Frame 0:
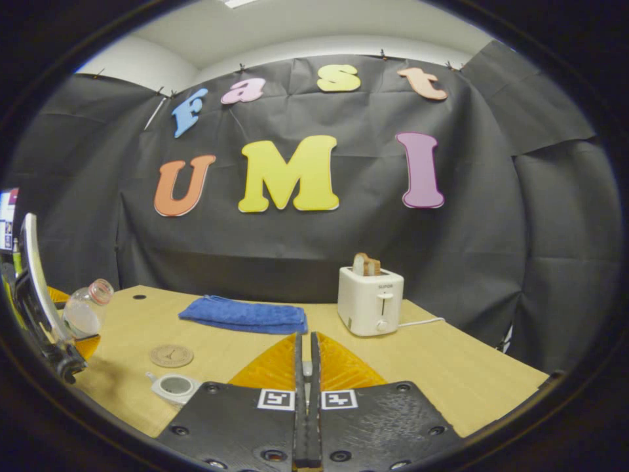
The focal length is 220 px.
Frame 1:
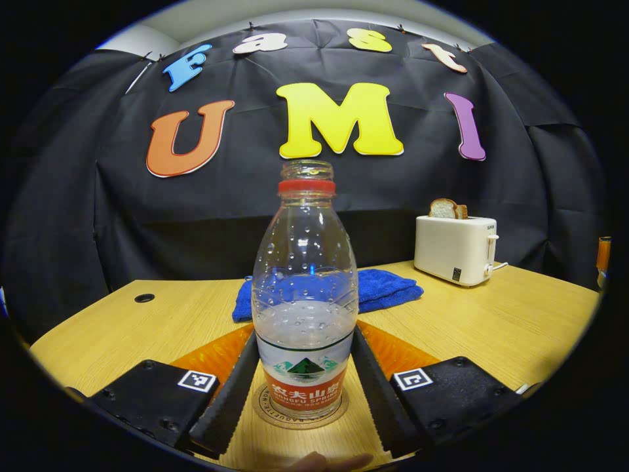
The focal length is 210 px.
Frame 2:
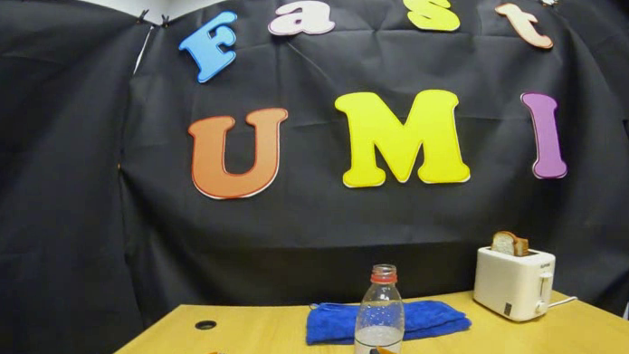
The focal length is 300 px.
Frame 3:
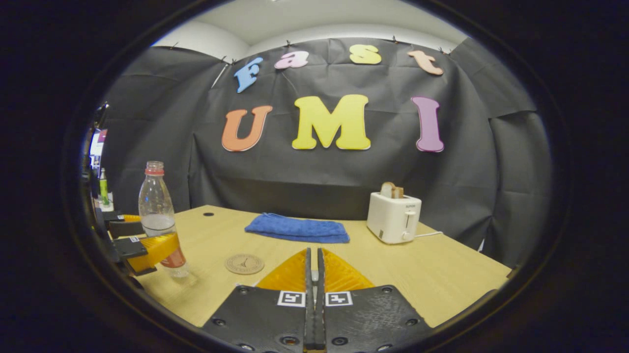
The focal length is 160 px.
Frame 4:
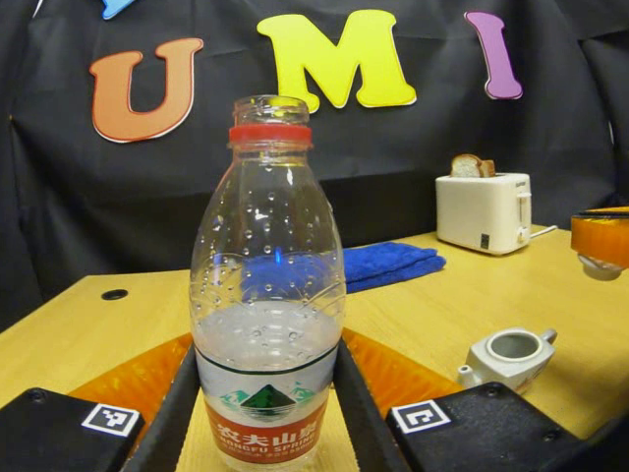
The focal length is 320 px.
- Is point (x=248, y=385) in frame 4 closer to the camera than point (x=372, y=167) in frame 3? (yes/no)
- yes
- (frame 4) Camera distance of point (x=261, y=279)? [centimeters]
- 9 centimeters
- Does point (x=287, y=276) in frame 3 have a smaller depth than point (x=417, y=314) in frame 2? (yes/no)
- yes
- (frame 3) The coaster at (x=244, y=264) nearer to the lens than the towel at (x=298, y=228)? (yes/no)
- yes
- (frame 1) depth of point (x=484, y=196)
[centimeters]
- 50 centimeters
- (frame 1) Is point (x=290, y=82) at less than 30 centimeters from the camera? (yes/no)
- no
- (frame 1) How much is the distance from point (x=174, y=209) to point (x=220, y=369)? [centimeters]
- 53 centimeters
